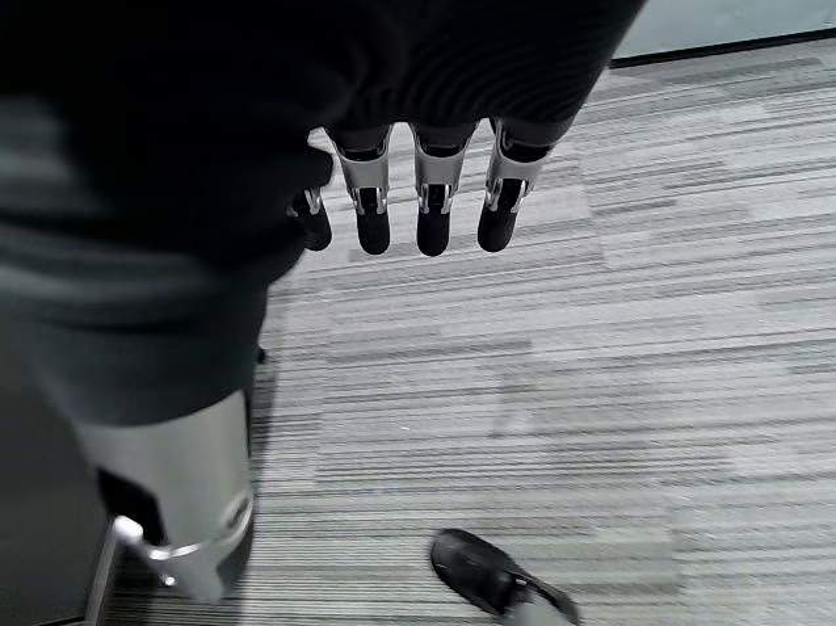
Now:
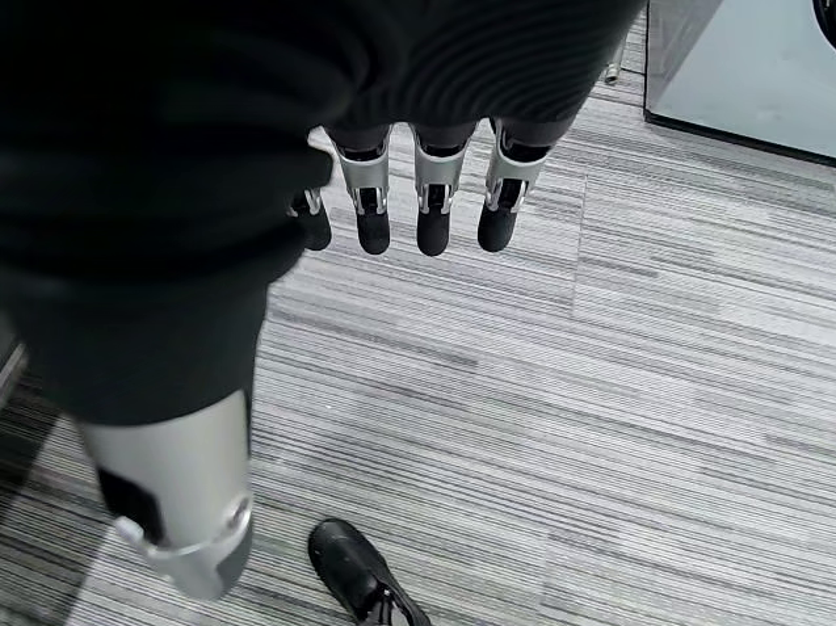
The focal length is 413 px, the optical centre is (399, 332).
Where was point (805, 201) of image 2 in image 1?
[794, 82]
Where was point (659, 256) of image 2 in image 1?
[671, 184]
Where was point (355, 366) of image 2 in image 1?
[417, 383]
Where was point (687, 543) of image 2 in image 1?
[802, 447]
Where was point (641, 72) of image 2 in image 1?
hidden
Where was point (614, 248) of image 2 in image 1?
[624, 192]
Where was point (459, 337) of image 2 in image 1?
[506, 325]
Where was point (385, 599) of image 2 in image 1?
[519, 587]
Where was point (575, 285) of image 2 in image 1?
[599, 239]
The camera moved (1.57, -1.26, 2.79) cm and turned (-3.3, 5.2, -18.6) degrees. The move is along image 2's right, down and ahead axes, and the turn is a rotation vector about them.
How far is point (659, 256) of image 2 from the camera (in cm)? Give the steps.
In image 1: (671, 184)
Lens distortion: small
Without the rotation = (671, 184) rotated by (3.3, -5.2, 18.6) degrees = (659, 252)
Shift in y = 252 - 256 = -4 px, too small to triangulate
Depth by eye ≈ 68.0 cm
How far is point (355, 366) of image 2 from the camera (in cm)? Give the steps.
In image 1: (417, 383)
Lens distortion: small
Without the rotation = (417, 383) rotated by (3.3, -5.2, 18.6) degrees = (367, 356)
Shift in x = 367 - 355 = 12 px
Pixels from centre = 367 - 399 = -32 px
Depth = (focal length · move right - pixels from centre · move ahead) / shift = (413 · 1.57 - (-32) · 2.79) / 12 = (648.41 - (-89.28)) / 12 = 737.69 / 12 = 61.5 cm
